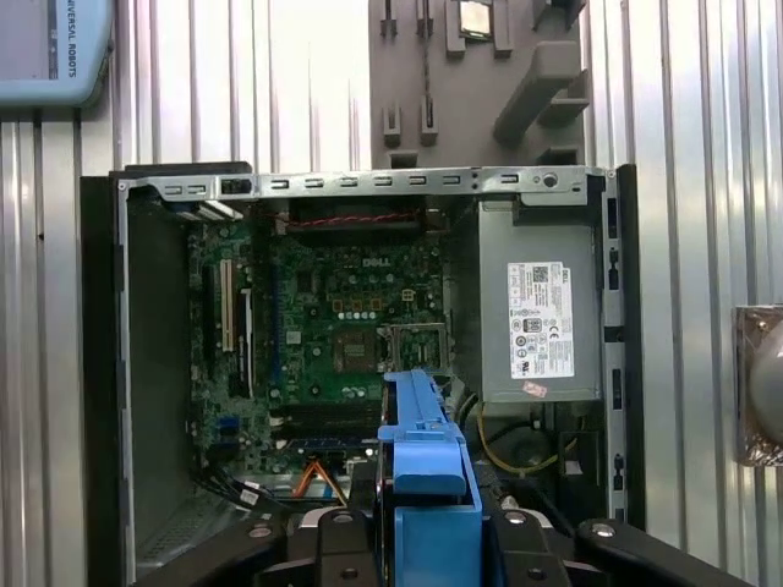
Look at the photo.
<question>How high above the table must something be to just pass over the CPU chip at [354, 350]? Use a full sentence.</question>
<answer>Measured up from the table, the highest point of the CPU chip at [354, 350] is at 0.8 inches.</answer>
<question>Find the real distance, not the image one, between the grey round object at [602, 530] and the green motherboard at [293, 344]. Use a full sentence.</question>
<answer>The distance separating the grey round object at [602, 530] and the green motherboard at [293, 344] is roughly 15.2 inches.</answer>
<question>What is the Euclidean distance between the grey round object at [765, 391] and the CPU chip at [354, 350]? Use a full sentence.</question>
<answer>The real-world distance between the grey round object at [765, 391] and the CPU chip at [354, 350] is approximately 15.6 inches.</answer>
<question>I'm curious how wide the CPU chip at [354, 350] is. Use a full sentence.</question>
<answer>The true width of the CPU chip at [354, 350] is 1.6 inches.</answer>
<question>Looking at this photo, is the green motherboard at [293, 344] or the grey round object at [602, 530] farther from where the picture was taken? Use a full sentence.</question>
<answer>Out of the green motherboard at [293, 344] and the grey round object at [602, 530], the one further from the camera is the green motherboard.</answer>
